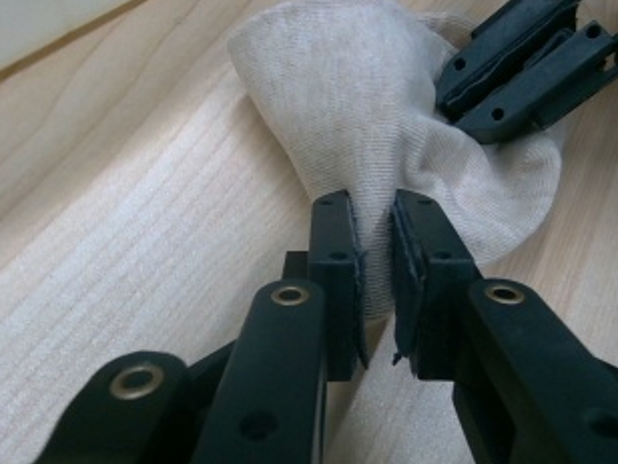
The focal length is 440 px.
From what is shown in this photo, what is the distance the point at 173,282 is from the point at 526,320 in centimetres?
8.0

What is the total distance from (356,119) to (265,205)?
38 millimetres

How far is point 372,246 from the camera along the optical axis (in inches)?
3.82

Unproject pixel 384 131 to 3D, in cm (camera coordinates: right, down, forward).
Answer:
(1.7, -2.2, 9.4)

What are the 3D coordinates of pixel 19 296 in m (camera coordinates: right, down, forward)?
(-0.065, 0.015, 0.103)

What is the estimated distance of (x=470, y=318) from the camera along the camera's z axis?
0.213ft

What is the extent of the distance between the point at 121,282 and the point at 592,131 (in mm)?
161

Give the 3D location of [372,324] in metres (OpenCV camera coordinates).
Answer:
(0.015, 0.021, 0.098)

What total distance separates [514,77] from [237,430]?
0.356ft

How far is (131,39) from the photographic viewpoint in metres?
0.14

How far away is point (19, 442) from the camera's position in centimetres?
9.0

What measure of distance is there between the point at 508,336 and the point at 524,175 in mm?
70

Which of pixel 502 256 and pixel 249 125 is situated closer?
pixel 502 256

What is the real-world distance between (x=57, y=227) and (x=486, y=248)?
0.347ft

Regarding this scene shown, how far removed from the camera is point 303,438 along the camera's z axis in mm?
48

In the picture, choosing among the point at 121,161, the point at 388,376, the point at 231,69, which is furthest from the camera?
the point at 231,69

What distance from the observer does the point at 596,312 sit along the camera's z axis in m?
0.12

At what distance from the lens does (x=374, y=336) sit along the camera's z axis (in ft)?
0.32

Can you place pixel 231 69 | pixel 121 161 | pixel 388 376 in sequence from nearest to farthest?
1. pixel 388 376
2. pixel 121 161
3. pixel 231 69

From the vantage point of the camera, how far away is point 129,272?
0.11m

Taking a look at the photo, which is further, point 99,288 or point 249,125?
point 249,125

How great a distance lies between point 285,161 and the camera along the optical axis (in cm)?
12.9

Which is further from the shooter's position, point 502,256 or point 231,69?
point 231,69
